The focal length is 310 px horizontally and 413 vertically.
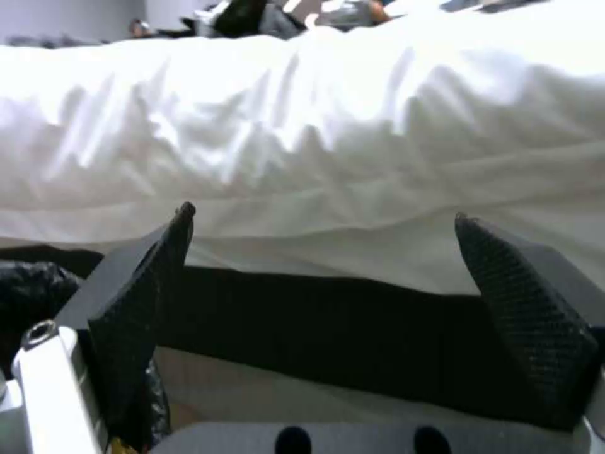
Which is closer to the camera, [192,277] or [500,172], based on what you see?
[500,172]

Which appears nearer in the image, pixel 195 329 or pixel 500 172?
pixel 500 172

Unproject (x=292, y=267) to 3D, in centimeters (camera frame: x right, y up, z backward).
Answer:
(-1.2, -3.8, -37.2)

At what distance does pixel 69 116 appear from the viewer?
35.8cm

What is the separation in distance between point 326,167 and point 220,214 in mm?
121

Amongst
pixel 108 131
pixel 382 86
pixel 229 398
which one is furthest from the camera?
pixel 229 398

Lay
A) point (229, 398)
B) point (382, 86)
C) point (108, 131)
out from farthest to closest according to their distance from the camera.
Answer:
point (229, 398) → point (108, 131) → point (382, 86)

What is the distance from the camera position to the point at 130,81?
0.353m

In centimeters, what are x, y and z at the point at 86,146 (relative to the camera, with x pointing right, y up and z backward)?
(-25.7, 7.0, -35.9)

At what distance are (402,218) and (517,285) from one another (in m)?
0.237

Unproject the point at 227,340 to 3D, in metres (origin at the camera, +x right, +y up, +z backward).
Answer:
(-0.105, -0.121, -0.426)

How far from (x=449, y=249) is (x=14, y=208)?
0.525m

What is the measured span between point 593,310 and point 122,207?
16.66 inches

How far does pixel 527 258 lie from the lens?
0.087m

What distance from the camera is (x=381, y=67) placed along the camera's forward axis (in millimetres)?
288

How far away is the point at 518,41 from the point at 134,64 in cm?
40.1

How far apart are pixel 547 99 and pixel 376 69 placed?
0.486 ft

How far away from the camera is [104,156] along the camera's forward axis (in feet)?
1.179

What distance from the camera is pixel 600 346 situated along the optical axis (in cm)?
6.7

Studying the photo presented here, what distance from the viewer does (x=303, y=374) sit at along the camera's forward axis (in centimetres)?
41.0

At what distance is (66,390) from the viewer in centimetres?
5.8

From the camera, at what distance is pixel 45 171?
36.3cm

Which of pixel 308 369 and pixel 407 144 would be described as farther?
pixel 308 369
